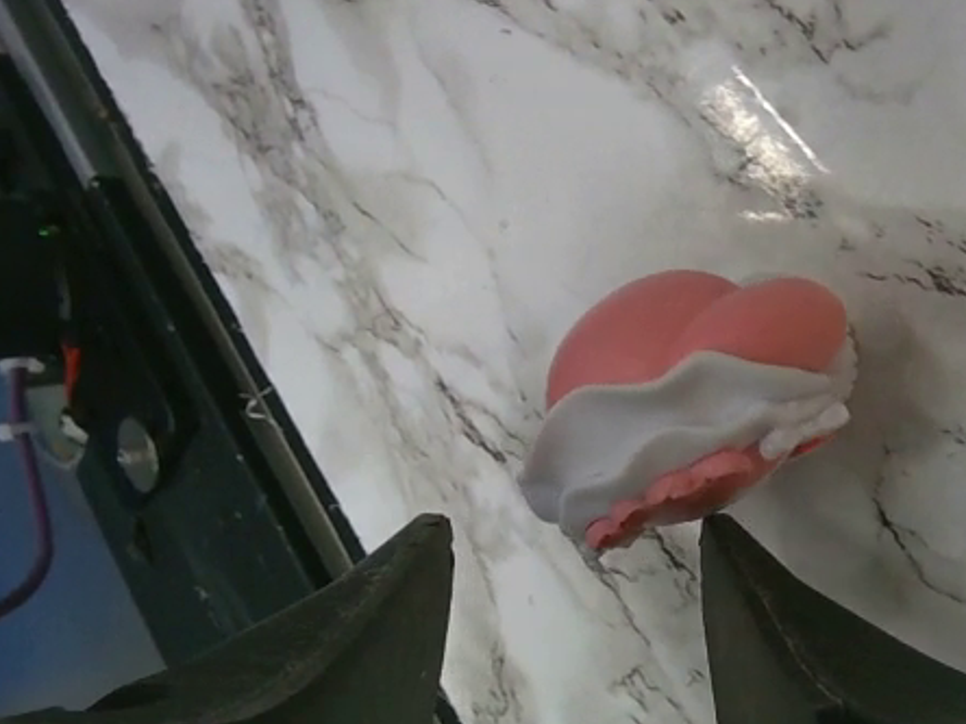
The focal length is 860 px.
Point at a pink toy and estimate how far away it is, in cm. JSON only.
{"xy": [697, 379], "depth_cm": 11.3}
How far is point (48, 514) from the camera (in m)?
0.421
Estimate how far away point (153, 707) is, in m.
0.070
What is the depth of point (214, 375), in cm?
31.4
